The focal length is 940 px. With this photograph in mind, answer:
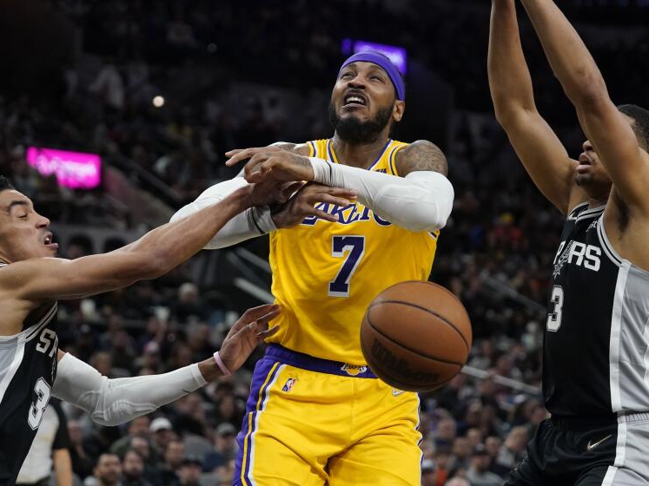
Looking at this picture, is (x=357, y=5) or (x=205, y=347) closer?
(x=205, y=347)

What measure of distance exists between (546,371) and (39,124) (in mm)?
14047

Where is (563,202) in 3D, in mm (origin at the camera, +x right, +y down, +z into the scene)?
(1105, -187, 4378)

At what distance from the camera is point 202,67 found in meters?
21.6

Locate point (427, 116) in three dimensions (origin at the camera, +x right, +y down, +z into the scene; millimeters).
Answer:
(2735, -3373, 25211)

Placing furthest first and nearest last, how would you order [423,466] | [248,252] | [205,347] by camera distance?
1. [248,252]
2. [205,347]
3. [423,466]

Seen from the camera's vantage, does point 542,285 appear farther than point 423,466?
Yes

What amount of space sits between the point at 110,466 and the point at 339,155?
174 inches

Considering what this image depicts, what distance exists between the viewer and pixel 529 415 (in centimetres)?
1193

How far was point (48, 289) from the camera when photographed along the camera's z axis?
3705mm

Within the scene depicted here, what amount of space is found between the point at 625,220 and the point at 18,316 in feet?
7.98

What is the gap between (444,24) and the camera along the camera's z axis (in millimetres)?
26986

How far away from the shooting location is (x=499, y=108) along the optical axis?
449 centimetres

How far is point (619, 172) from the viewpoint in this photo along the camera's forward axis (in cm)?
361

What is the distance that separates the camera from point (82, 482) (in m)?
8.39

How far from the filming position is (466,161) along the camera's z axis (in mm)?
24426

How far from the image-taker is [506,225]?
773 inches

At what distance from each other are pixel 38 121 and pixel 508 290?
873cm

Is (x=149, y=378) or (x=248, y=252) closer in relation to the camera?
(x=149, y=378)

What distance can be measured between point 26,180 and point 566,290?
11.3 meters

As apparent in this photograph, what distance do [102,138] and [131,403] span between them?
13.7 metres

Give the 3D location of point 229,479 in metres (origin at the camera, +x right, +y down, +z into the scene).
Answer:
(-0.87, 2.18, 8.68)

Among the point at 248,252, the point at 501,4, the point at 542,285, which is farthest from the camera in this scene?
the point at 542,285
